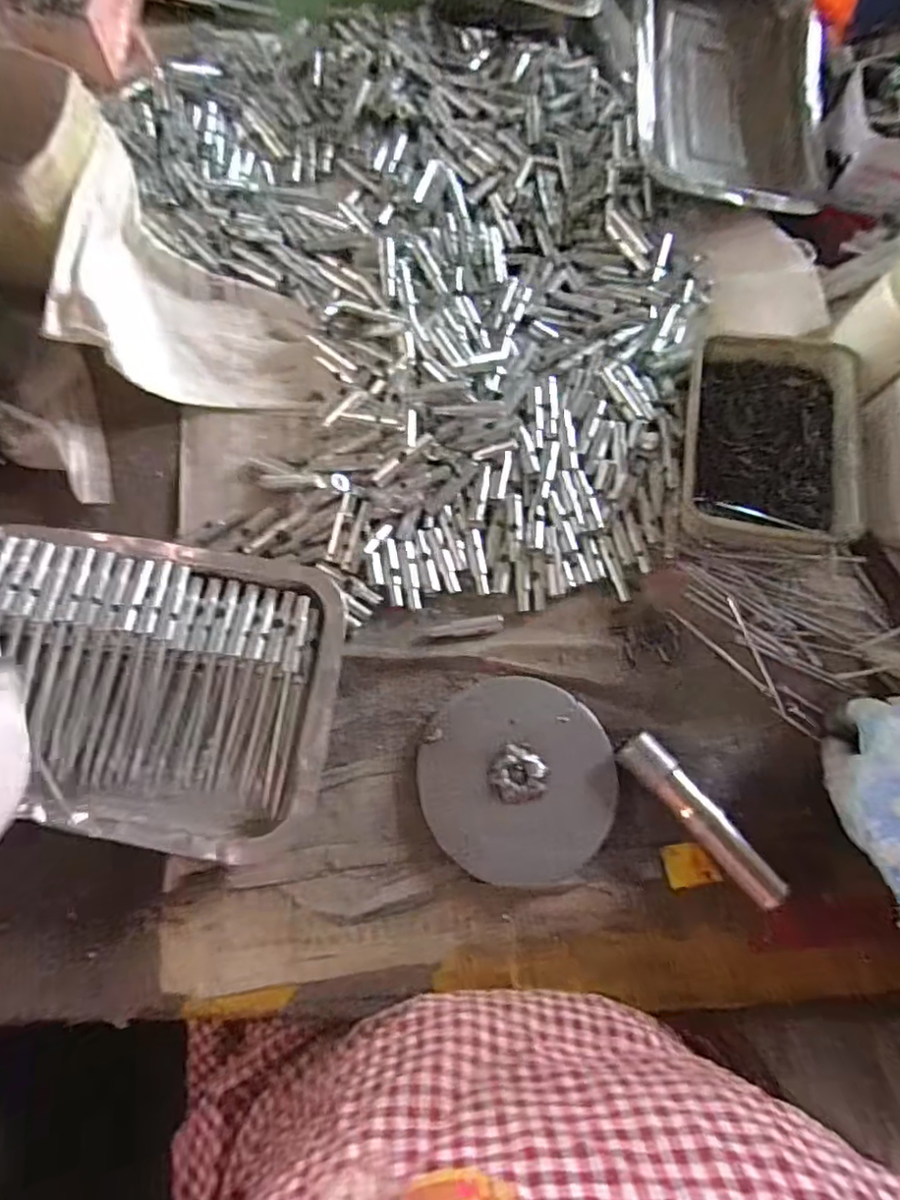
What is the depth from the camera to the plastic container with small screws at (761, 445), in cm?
48.4
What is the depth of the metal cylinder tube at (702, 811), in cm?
39.8
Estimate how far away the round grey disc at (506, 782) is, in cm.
40.0
